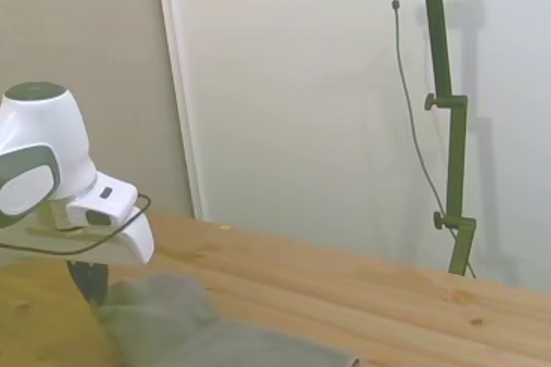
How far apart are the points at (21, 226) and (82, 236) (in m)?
0.088
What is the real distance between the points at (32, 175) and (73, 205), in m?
0.093
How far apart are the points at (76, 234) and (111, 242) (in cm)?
5.0
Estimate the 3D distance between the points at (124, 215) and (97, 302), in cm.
19.1
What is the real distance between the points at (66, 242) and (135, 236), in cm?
10.7
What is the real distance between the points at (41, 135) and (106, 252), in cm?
20.0
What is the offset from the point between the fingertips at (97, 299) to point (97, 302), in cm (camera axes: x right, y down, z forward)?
0.3, 0.1, -1.4
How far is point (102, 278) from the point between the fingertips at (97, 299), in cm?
5.0
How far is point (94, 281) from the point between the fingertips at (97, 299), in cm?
5.1
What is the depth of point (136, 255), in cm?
75.9
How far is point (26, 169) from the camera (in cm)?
62.7
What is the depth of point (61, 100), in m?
0.671
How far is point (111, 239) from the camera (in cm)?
76.0
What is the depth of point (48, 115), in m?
0.657
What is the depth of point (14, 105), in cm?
64.9
